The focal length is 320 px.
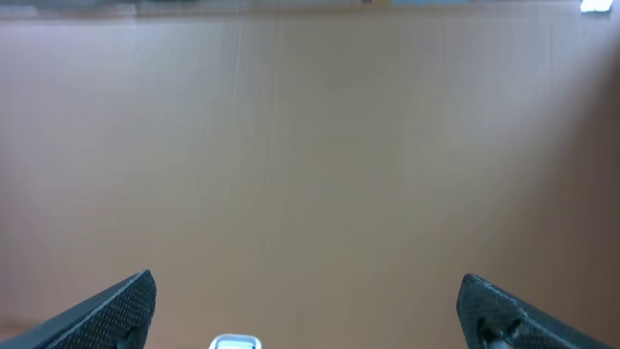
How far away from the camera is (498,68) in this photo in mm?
594

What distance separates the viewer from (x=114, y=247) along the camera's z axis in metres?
0.712

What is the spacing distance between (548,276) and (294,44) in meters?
0.662

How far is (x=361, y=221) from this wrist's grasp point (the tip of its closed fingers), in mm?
547

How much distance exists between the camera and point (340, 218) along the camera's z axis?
63.5 centimetres

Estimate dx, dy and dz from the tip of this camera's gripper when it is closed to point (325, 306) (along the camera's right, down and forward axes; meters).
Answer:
(0.036, 0.234, 0.538)

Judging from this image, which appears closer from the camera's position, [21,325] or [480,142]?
[480,142]

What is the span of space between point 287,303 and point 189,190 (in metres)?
0.320

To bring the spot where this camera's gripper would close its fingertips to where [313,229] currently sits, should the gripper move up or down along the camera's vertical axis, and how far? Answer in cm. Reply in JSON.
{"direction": "down", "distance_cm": 7.9}

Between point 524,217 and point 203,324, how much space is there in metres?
0.679

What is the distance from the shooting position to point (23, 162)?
746 mm

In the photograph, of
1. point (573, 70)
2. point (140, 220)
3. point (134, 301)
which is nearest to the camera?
point (134, 301)

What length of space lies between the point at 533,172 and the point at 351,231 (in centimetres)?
35.8

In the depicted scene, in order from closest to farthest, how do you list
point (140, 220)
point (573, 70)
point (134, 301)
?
point (134, 301) → point (573, 70) → point (140, 220)

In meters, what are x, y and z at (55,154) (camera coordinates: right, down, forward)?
(-0.594, -0.044, 0.734)

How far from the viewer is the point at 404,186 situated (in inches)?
24.30

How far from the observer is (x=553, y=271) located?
0.569 m

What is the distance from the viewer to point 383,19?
0.629 m

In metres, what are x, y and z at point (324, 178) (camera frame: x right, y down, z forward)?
(0.034, 0.011, 0.643)

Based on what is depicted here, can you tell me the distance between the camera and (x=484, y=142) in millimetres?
596

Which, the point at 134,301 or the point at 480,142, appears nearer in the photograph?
the point at 134,301

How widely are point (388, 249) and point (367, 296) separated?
0.101 meters

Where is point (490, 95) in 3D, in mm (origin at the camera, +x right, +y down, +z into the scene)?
(351, -149, 596)

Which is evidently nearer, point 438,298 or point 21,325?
point 438,298

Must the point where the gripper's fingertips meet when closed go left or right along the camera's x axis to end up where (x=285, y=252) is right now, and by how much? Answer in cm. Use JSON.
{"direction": "left", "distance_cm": 4.5}

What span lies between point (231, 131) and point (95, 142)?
1.082 feet

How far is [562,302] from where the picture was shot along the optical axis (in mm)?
564
